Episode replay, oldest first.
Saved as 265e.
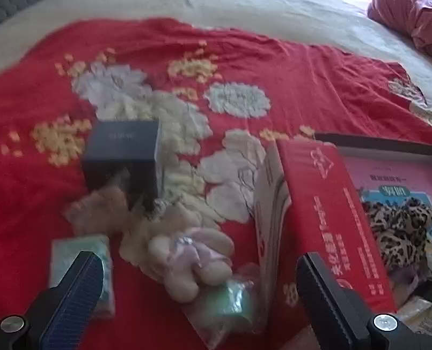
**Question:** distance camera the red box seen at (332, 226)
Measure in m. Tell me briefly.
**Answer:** Estimated at 0.232m.

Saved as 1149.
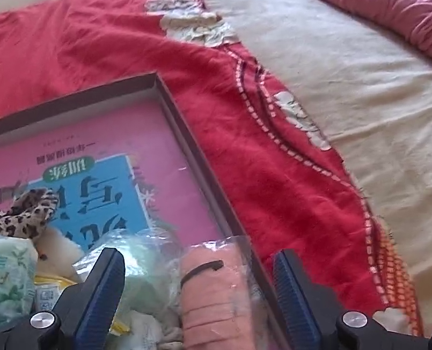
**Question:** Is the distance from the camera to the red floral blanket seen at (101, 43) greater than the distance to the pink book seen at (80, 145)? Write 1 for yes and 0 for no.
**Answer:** 1

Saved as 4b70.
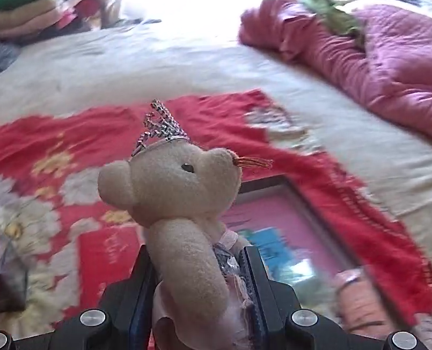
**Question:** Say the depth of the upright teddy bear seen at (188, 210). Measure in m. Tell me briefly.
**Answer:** Depth: 0.114m.

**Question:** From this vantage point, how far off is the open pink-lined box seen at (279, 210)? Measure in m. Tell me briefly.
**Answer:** 0.475m or so.

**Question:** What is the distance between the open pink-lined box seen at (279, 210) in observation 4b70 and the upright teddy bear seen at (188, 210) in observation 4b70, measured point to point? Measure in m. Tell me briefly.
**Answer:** About 0.377m, straight-line.

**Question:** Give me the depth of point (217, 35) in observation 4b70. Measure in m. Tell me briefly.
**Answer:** The camera is 1.409m from point (217, 35) in observation 4b70.

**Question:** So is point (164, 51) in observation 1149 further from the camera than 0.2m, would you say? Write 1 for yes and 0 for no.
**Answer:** 1

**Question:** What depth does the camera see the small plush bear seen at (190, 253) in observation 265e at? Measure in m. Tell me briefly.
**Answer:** Estimated at 0.253m.

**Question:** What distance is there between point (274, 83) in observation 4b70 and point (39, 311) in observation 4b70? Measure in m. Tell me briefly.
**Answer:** It comes to 0.811m.

